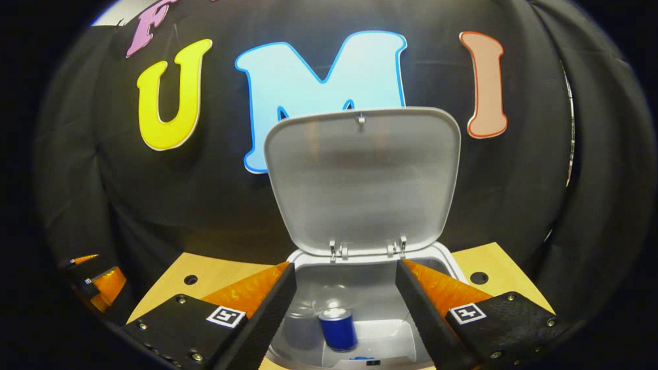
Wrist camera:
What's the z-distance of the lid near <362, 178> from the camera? Approx. 19.6 cm.
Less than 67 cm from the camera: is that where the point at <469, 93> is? Yes.
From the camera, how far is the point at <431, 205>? Approx. 20.6 cm.
